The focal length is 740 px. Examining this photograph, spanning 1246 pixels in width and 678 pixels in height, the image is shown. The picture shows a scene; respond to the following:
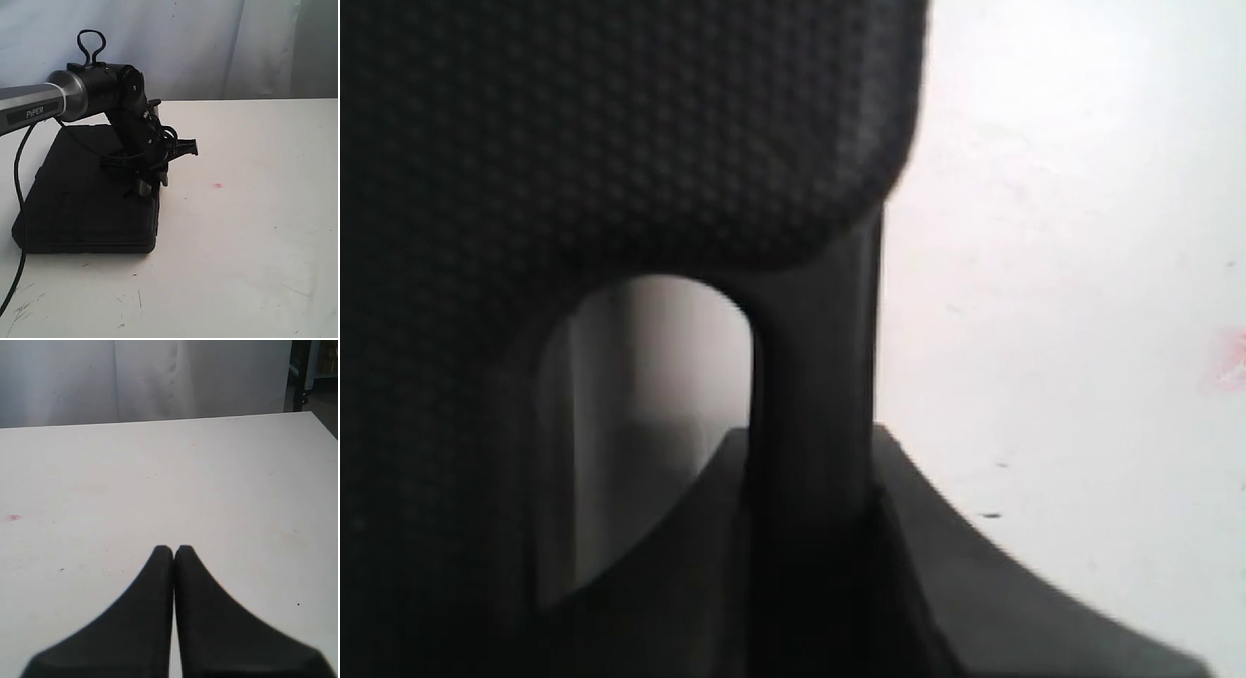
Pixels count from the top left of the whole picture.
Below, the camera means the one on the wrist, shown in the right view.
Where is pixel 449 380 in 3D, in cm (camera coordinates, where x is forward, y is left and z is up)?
(6.9, 3.2, -0.4)

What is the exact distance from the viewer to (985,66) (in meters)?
0.138

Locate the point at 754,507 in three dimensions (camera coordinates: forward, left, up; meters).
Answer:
(0.093, 0.005, -0.021)

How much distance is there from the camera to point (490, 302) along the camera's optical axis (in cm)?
6.7

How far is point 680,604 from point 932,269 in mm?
95

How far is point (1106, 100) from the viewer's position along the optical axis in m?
0.145

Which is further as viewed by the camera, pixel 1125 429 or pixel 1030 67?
pixel 1125 429

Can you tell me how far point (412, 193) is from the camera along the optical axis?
0.063 m

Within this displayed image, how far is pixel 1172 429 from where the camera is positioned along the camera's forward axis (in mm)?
167

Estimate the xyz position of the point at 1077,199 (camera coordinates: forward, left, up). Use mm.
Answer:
(149, -57, 28)

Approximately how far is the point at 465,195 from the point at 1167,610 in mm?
181

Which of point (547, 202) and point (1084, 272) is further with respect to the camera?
point (1084, 272)

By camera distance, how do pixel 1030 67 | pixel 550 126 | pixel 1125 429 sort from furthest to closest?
pixel 1125 429
pixel 1030 67
pixel 550 126

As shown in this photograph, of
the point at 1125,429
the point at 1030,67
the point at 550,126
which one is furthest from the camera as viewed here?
the point at 1125,429

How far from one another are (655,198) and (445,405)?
28 mm

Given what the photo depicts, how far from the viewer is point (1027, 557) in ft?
0.549

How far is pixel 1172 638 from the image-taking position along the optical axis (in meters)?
0.182

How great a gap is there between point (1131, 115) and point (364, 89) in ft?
0.445

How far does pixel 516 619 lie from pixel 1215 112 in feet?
0.505

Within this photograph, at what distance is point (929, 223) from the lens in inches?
5.66

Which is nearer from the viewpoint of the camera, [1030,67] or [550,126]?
[550,126]

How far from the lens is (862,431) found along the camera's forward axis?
0.092 metres

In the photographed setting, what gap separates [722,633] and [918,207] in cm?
10.0
